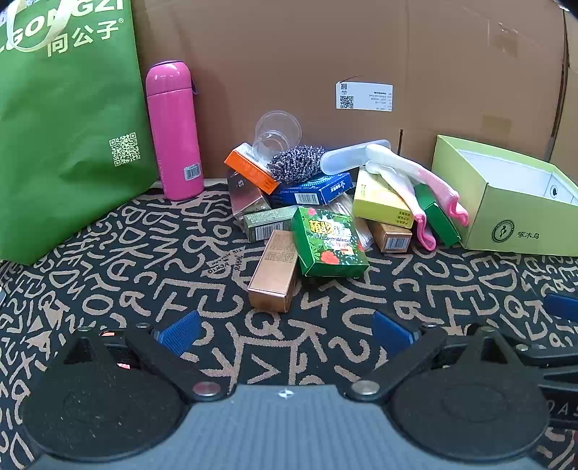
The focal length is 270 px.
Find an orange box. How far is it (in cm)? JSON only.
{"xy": [251, 167], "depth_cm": 29.2}
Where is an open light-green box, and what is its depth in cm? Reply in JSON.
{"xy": [506, 213], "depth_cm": 21.8}
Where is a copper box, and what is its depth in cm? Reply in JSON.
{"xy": [275, 272], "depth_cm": 21.2}
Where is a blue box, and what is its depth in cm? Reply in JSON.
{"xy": [314, 190], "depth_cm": 27.3}
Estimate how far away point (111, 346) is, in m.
0.075
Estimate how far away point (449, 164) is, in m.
0.296
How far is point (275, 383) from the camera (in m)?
0.159
